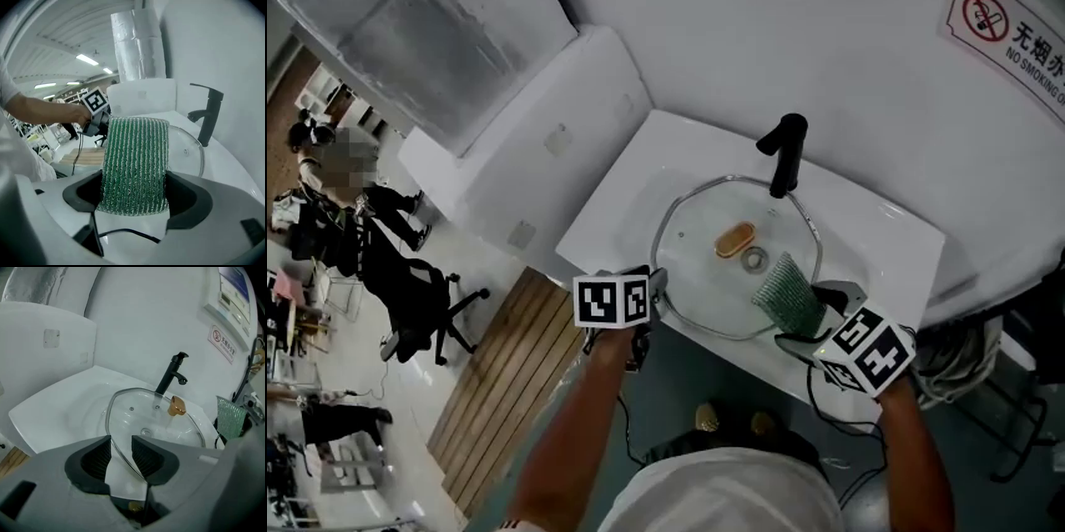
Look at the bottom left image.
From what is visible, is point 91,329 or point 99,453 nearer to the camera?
point 99,453

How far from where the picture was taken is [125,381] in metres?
0.343

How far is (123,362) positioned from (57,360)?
0.302m

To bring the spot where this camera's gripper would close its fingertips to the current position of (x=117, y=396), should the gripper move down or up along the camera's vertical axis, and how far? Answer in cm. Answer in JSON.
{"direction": "up", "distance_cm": 6.0}

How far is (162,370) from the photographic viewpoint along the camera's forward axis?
387 millimetres

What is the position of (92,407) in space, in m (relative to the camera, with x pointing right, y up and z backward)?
(-0.099, -0.021, -0.181)

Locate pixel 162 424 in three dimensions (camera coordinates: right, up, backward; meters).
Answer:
(0.141, -0.117, -0.346)

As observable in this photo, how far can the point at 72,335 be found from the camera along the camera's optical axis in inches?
7.31

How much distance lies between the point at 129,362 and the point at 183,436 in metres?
0.458

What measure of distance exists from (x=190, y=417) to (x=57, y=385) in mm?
465

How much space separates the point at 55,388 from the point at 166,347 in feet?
1.562

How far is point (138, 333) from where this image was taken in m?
0.309

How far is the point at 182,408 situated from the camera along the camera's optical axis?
0.154 metres

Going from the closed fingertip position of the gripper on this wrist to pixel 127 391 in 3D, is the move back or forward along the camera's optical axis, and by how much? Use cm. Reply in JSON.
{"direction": "forward", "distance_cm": 15.2}

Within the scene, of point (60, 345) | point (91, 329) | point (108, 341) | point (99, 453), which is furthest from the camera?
point (108, 341)

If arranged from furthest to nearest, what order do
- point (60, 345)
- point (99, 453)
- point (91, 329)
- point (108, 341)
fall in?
point (108, 341) → point (91, 329) → point (60, 345) → point (99, 453)

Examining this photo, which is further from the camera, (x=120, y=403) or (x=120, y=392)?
(x=120, y=403)

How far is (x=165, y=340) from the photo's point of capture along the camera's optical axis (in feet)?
1.027

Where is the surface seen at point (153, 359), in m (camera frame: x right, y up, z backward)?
(0.111, 0.202, -0.364)

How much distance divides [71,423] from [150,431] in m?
0.298

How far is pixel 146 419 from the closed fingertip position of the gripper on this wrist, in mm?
242

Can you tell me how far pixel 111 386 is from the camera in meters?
0.280

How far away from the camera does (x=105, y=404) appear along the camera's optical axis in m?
0.220

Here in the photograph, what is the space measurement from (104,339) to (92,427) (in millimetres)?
423

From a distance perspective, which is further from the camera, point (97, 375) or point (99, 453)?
point (97, 375)

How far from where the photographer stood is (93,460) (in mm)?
63

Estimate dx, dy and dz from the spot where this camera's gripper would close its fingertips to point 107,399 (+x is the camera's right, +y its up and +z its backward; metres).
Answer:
(-0.072, 0.051, -0.119)
